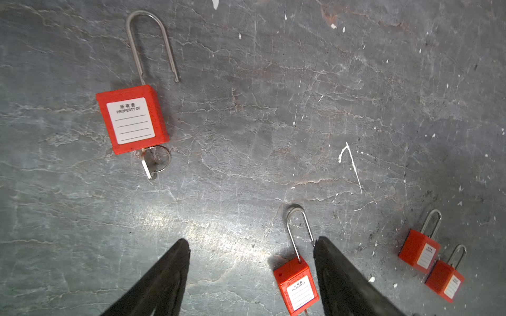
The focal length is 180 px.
If the red plastic padlock at (x=445, y=280) were moved halfway toward the shackle at (x=297, y=208), would it then be right of the shackle at (x=297, y=208) in the camera's view?
A. no
B. yes
Answer: B
If the shackle at (x=297, y=208) slides left in the image, does the sideways gap between it and the red plastic padlock at (x=445, y=280) get smaller?
A. no
B. yes
Answer: A
